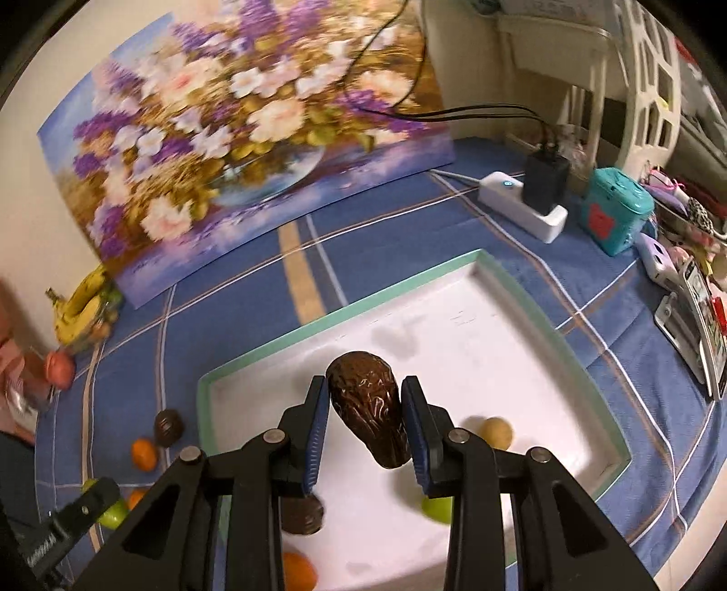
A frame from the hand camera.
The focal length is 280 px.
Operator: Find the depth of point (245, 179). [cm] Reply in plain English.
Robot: It's about 31.3 centimetres away.
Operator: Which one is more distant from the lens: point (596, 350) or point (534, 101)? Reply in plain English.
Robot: point (534, 101)
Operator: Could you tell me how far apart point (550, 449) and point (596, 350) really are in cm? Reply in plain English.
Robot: ~10.2 centimetres
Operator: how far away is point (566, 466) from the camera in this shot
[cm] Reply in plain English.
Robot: 14.1 centimetres or so.
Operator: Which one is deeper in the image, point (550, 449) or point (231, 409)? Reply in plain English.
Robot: Point (231, 409), it's more distant.
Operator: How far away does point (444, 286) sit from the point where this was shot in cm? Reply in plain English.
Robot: Roughly 25.0 centimetres.
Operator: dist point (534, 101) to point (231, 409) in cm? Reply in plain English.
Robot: That's roughly 75.1 centimetres.
